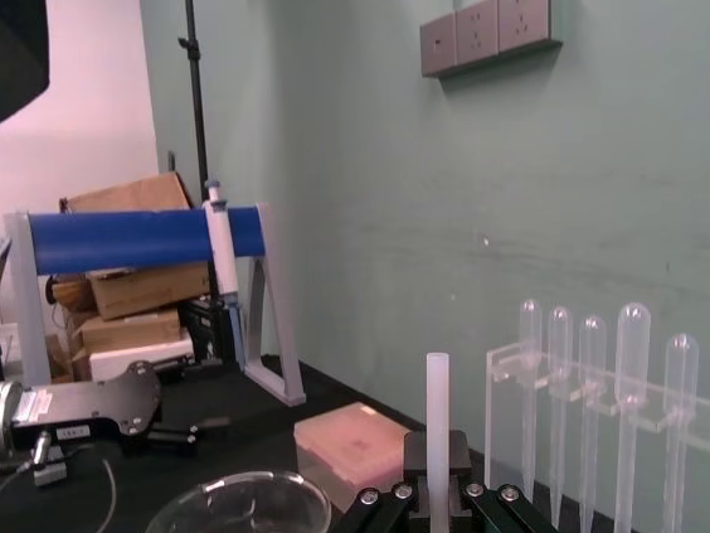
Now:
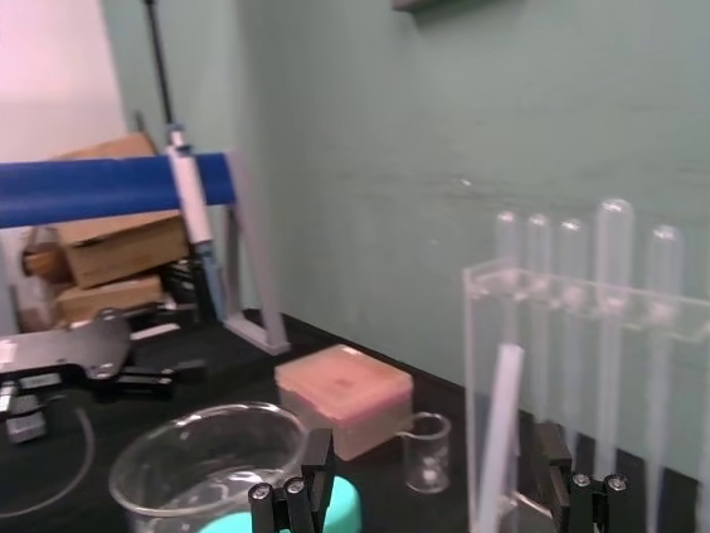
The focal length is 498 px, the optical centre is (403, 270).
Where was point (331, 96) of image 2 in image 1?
[358, 150]
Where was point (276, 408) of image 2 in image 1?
[301, 479]
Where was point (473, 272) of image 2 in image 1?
[495, 356]
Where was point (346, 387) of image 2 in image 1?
[363, 449]
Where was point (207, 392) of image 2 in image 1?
[224, 442]
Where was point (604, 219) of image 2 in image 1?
[624, 324]
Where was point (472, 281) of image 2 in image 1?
[493, 364]
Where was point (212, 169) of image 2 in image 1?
[243, 223]
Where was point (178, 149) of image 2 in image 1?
[213, 204]
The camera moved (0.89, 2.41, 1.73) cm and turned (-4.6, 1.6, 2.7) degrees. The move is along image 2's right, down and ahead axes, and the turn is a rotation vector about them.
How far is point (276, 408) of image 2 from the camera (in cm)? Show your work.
Match in image 1: (301, 479)
Lens distortion: small
Corrected for the turn = (301, 479) rotated by (4.6, -1.6, -2.7) degrees = (299, 439)
Parallax in y = 439 - 408 = 31 px
Pixels from centre = 439 - 270 = 169 px
Depth = (focal length * move down - pixels from centre * move ahead) / parallax = (498 * 2.41 - 169 * 1.73) / 31 = (1200.18 - 292.37) / 31 = 907.81 / 31 = 29.3 cm
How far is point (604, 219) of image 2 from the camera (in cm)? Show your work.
Match in image 1: (624, 324)
Lens distortion: small
Corrected for the turn = (624, 324) rotated by (4.6, -1.6, -2.7) degrees = (608, 273)
Parallax in y = 273 - 219 = 54 px
Pixels from centre = 273 - 270 = 3 px
Depth = (focal length * move down - pixels from centre * move ahead) / parallax = (498 * 2.41 - 3 * 1.73) / 54 = (1200.18 - 5.19) / 54 = 1194.99 / 54 = 22.1 cm
